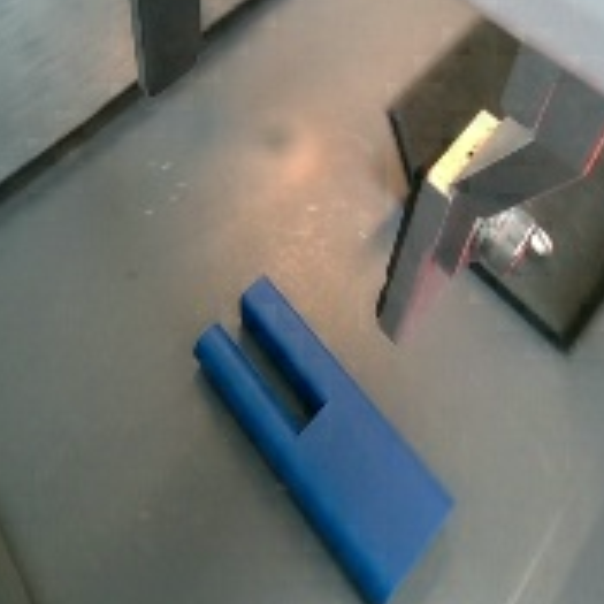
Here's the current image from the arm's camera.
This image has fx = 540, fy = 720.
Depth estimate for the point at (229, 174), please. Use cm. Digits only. 27.3
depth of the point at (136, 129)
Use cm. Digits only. 28.3
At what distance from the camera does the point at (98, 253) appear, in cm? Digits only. 24.7
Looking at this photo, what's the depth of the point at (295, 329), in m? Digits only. 0.220
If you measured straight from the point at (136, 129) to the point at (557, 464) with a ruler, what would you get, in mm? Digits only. 229
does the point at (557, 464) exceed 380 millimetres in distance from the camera no
